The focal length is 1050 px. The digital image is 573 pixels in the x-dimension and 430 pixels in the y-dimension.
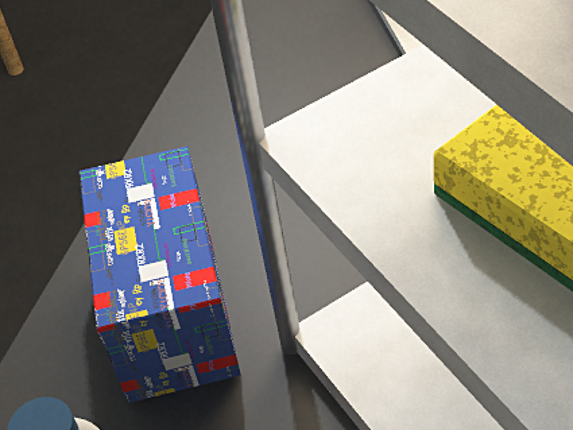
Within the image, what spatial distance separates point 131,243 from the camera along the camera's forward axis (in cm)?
59.4

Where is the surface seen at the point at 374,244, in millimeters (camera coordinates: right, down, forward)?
(37, 13, 444)

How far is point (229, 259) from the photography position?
0.678 m

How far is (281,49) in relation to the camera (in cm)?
80.9

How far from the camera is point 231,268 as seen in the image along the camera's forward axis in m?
0.673

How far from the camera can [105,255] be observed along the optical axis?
591 millimetres

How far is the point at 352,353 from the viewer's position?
0.600 m

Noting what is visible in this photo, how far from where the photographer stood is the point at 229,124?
0.760m

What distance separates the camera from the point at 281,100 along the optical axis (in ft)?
2.530

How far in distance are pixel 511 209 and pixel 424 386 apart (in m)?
0.192

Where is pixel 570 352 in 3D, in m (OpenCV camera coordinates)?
(0.109, 0.053, 0.399)

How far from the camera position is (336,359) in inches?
23.60

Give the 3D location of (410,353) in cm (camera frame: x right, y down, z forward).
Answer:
(7.1, 7.9, 59.6)
